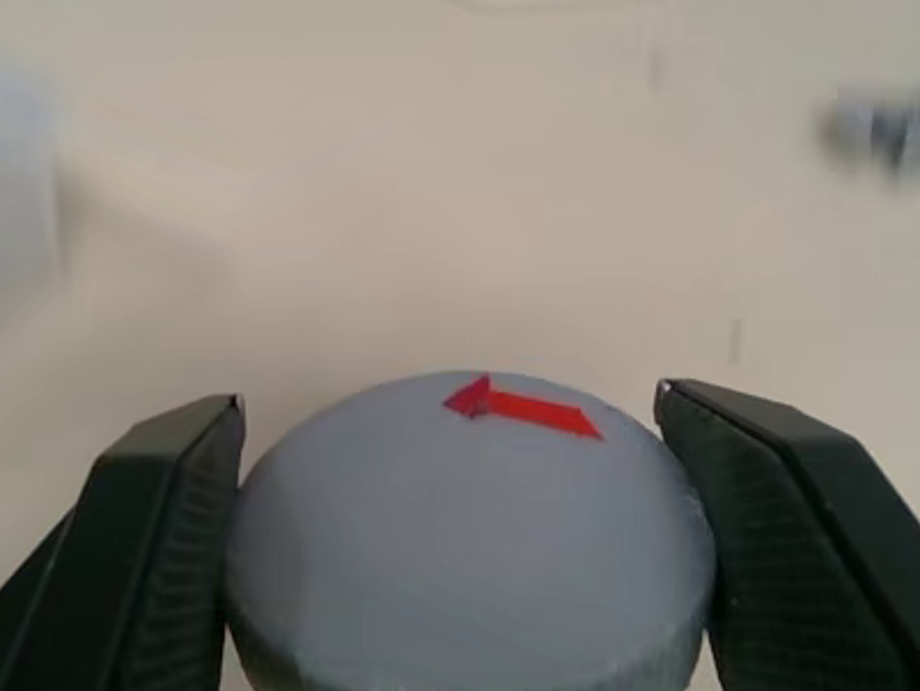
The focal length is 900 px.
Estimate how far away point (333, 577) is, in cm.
7.8
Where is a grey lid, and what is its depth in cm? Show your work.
Location: (471, 595)
Edges: (228, 578), (712, 578)
Size in pixels = 712 - 228 = 484 px
Real size ≈ 4.3 cm
Distance from the camera = focal length * real size / size in pixels = 900 * 4.3 / 484 = 8.0 cm
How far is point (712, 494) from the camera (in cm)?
8.5
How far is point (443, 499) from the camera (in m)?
0.085
